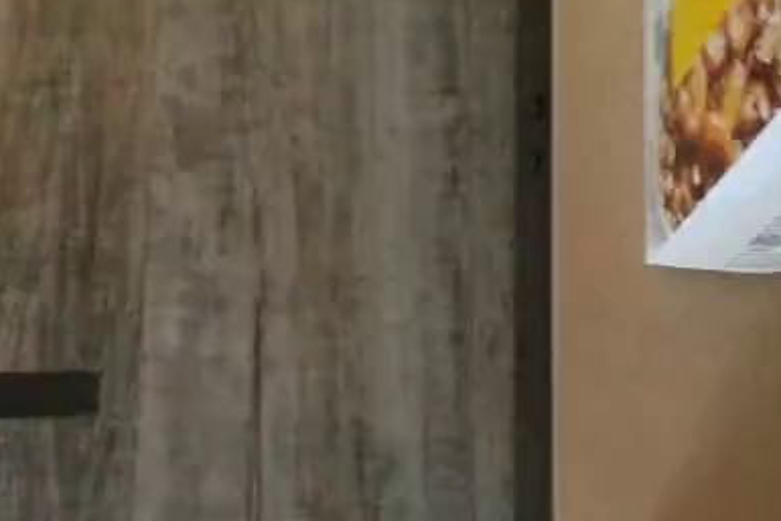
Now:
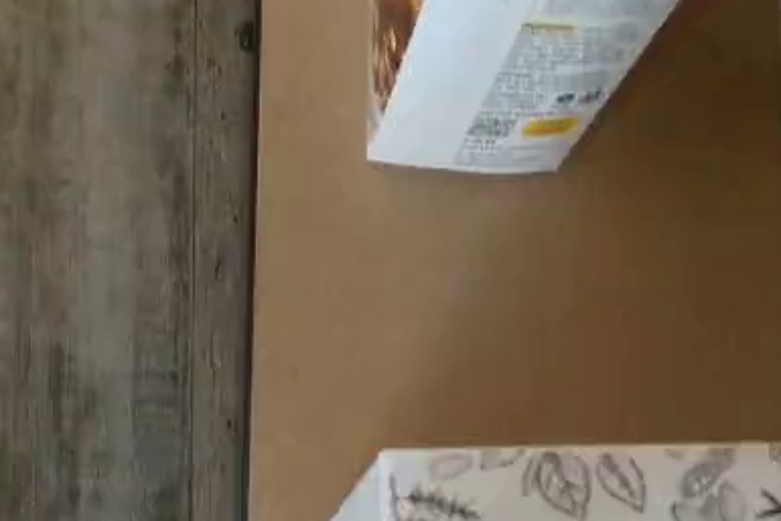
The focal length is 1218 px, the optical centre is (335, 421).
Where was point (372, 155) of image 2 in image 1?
[651, 259]
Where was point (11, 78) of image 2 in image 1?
[315, 191]
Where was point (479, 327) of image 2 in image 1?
[749, 405]
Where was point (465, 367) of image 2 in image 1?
[738, 440]
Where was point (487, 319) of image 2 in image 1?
[756, 398]
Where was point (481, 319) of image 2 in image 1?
[751, 398]
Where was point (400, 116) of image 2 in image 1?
[691, 233]
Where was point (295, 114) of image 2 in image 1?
[584, 226]
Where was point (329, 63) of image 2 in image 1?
[612, 183]
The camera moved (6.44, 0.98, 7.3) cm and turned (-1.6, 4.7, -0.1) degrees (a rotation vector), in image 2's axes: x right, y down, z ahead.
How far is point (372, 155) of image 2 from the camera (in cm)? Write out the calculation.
Same point in image 1: (651, 259)
Lens distortion: small
With the camera's turn undone = (651, 259) rotated by (1.6, -4.7, 0.1) degrees = (548, 228)
Shift in x = 548 - 372 = 176 px
Pixels from centre = 548 - 335 = 213 px
Depth = (focal length · move right - pixels from centre · move ahead) / shift = (1218 · 6.44 - 213 · 7.3) / 176 = (7843.92 - 1554.9) / 176 = 6289.02 / 176 = 35.7 cm
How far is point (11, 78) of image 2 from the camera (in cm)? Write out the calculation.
Same point in image 1: (315, 191)
Lens distortion: small
With the camera's turn undone = (315, 191) rotated by (1.6, -4.7, 0.1) degrees = (215, 154)
Shift in x = 215 - 11 = 204 px
Pixels from centre = 215 - 335 = -120 px
Depth = (focal length · move right - pixels from centre · move ahead) / shift = (1218 · 6.44 - (-120) · 7.3) / 204 = (7843.92 - (-876)) / 204 = 8719.92 / 204 = 42.7 cm
